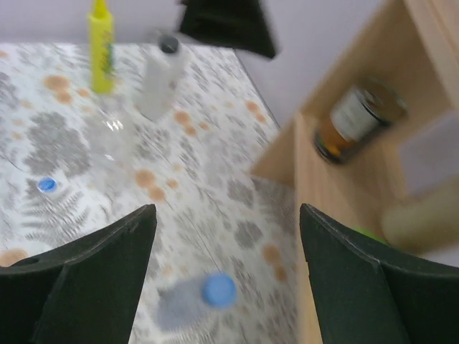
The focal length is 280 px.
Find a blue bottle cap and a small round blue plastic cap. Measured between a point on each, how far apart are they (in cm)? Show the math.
Blue bottle cap: pixel (46, 185), depth ≈ 46.3 cm
Small round blue plastic cap: pixel (219, 290), depth ≈ 27.4 cm
Offset in the image plane ≈ 30.8 cm
Depth offset = 46.3 − 27.4 = 18.9 cm
Total distance = √(offset in the image plane² + depth offset²) = √(30.8² + 18.9²) = 36.1 cm
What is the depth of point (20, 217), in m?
0.437
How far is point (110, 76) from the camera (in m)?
0.574
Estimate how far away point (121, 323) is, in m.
0.104
